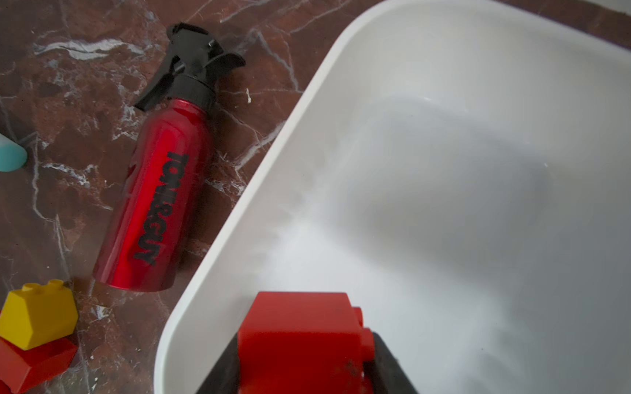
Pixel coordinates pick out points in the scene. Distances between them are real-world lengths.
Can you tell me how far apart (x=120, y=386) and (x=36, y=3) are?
0.356 metres

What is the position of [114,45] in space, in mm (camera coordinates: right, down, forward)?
(-188, -132, 223)

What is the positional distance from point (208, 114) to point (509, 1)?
0.229m

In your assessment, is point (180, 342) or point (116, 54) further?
point (116, 54)

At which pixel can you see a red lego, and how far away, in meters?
[299,337], 0.075 meters

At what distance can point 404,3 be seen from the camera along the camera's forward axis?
124 mm

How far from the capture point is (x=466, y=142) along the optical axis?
17.0 cm

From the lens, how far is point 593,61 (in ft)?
0.368

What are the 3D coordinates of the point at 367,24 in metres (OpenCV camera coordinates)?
(0.025, -0.080, 0.125)

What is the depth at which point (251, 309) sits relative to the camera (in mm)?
88

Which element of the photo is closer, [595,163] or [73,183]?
[595,163]

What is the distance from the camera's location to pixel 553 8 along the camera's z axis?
0.601 feet

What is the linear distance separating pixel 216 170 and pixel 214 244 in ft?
0.296

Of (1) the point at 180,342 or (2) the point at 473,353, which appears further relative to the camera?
(2) the point at 473,353

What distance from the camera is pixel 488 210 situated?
0.538 ft

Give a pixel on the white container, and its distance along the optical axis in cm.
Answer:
[493, 171], 16.6 cm

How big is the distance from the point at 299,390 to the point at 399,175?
136mm

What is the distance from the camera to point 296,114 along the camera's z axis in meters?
0.123

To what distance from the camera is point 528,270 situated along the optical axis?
150 millimetres
